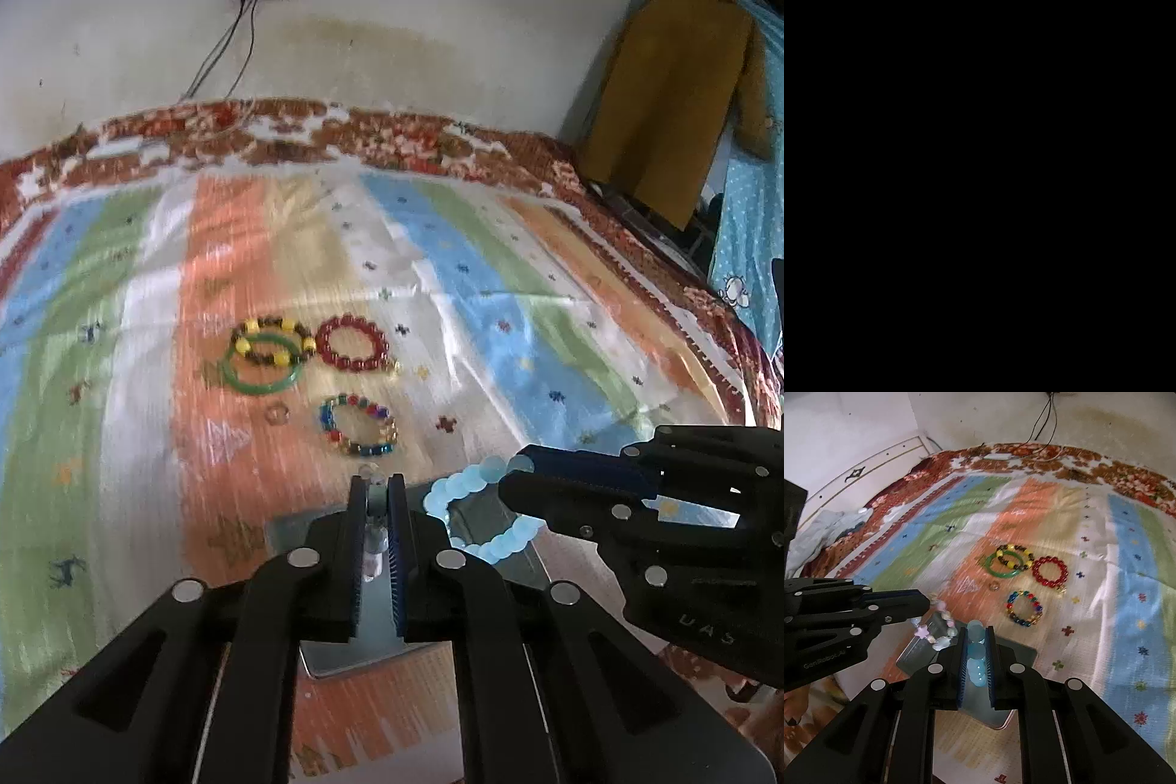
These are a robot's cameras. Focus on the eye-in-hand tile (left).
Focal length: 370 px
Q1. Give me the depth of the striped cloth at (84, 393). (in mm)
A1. Looks like 250 mm.

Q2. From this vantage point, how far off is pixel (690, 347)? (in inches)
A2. The depth is 22.4 in.

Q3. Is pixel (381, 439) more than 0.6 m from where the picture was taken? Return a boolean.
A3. false

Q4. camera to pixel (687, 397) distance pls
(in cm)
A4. Estimated at 45.6 cm.

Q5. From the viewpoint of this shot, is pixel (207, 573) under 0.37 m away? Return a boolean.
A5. true

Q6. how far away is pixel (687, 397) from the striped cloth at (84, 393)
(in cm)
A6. About 78.0 cm apart.

